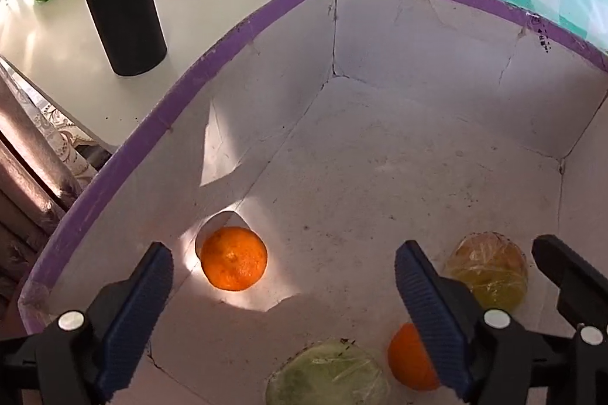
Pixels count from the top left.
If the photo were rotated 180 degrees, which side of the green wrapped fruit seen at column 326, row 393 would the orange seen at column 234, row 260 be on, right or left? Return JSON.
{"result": "right"}

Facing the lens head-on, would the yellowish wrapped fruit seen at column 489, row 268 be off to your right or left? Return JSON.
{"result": "left"}

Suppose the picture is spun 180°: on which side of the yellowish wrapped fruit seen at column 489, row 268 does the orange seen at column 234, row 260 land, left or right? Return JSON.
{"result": "right"}

